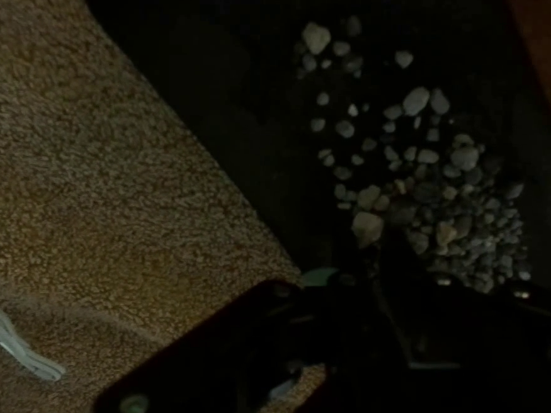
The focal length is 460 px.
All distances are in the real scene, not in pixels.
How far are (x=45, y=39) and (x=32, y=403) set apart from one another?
0.577 feet

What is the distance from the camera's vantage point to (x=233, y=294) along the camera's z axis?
0.198m

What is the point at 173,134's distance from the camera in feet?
0.570

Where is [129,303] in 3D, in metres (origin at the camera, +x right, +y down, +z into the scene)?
(-0.063, 0.042, 0.200)

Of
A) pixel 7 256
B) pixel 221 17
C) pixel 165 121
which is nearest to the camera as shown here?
pixel 221 17

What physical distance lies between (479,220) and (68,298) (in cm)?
17.2

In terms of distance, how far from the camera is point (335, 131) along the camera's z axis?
16.1 cm

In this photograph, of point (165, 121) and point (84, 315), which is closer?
point (165, 121)

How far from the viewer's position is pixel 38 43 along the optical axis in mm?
164

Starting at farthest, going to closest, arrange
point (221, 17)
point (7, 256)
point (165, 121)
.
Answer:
point (7, 256) > point (165, 121) > point (221, 17)

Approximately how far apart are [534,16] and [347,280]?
0.367 feet

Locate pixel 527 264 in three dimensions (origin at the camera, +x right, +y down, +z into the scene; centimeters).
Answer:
(9.5, 2.2, 17.2)

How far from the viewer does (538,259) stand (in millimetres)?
171

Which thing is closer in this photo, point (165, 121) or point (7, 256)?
point (165, 121)

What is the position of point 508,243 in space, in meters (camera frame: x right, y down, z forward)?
(0.086, 0.014, 0.168)

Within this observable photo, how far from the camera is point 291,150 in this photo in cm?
16.6

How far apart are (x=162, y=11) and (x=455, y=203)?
4.67 inches

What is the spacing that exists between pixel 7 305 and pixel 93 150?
0.290 ft

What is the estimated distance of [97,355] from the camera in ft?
0.704

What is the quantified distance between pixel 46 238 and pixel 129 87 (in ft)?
0.243

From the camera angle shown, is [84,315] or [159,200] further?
[84,315]

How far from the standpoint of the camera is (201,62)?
0.157 metres

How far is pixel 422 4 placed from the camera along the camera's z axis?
0.142m
